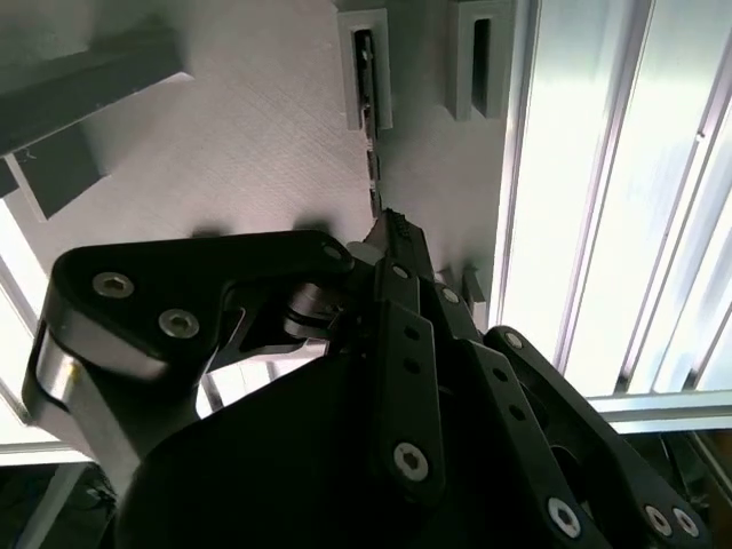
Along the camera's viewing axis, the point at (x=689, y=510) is 9 cm out.
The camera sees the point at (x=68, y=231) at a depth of 20 cm.
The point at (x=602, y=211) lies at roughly 20 cm from the camera.
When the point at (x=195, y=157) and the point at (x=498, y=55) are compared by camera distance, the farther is the point at (x=195, y=157).
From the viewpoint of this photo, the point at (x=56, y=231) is 20 cm away.
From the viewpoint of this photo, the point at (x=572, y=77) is 17 cm away.
